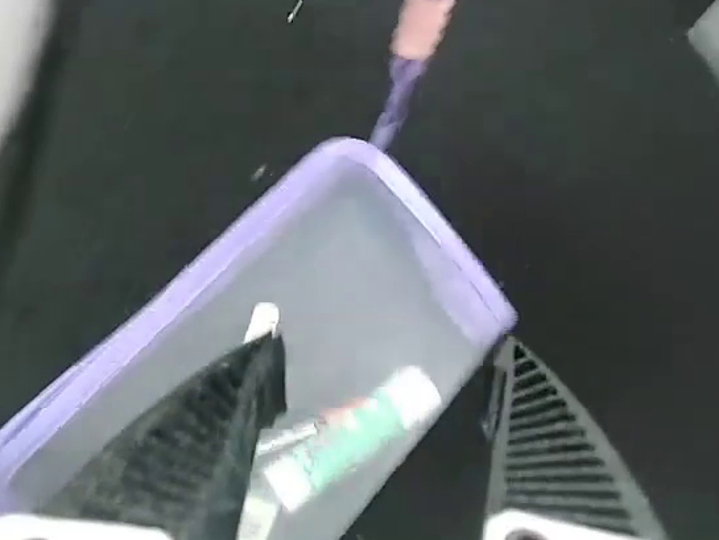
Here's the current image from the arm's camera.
1. Pixel (x=519, y=143) — depth? Report lengths in cm. Leave out the unit.
37.1
2. 10 centimeters: is pixel (x=558, y=291) farther than that from the camera? Yes or no?
yes
3. What depth would a depth sensor at the camera report for pixel (x=189, y=143)? Report lengths in cm. Leave out the unit.
32.5
